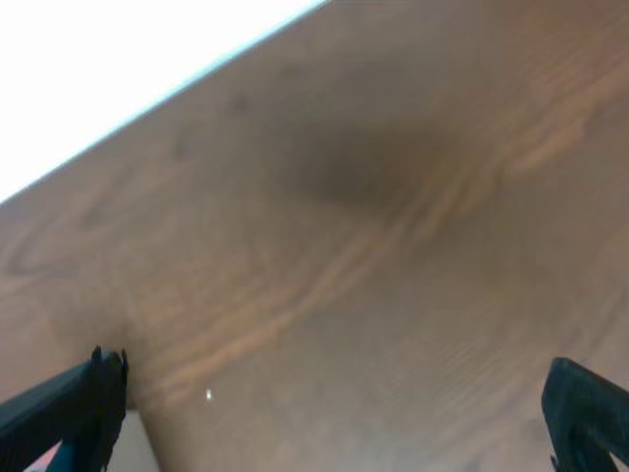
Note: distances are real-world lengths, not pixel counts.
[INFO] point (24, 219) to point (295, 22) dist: 431 millimetres
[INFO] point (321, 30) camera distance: 550 millimetres
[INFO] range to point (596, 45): 452 millimetres
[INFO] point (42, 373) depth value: 466 millimetres
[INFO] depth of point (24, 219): 549 millimetres
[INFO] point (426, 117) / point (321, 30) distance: 195 millimetres
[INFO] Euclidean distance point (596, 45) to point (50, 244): 674 millimetres
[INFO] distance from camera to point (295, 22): 565 millimetres
